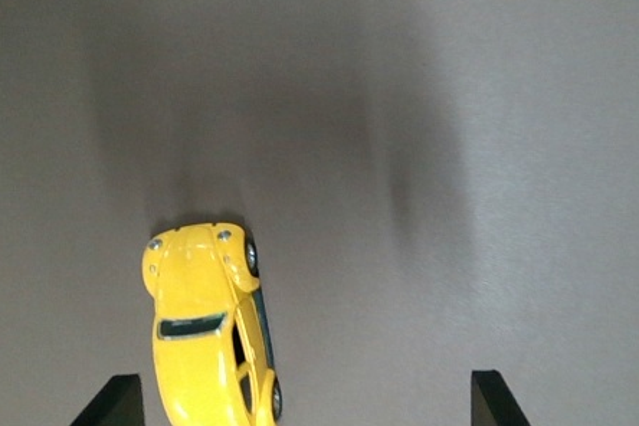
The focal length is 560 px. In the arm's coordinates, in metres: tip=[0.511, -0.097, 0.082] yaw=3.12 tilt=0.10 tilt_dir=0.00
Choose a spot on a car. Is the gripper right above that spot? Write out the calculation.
Car: at (219, 389)
Where the gripper would land: (340, 286)
Error right in the picture ~ -0.045 m
Error up in the picture ~ -0.033 m
Picture right, in the arm's axes = (cos(yaw), sin(yaw)) = (cos(3.12), sin(3.12)) = (-1.000, 0.022)
Picture up, in the arm's axes = (-sin(yaw), cos(yaw)) = (-0.022, -1.000)
Move = error right * picture right + error up * picture up = -0.045 * (-1.000, 0.022) + (-0.033) * (-0.022, -1.000) = (0.046, 0.032) m
Target = tip + move = (0.511, -0.097) + (0.046, 0.032) = (0.557, -0.065) m
Length of the move = sqrt(0.046**2 + 0.032**2) = 0.056 m
Lined up (within 0.02 m)? 0.056 >= 0.02, so no
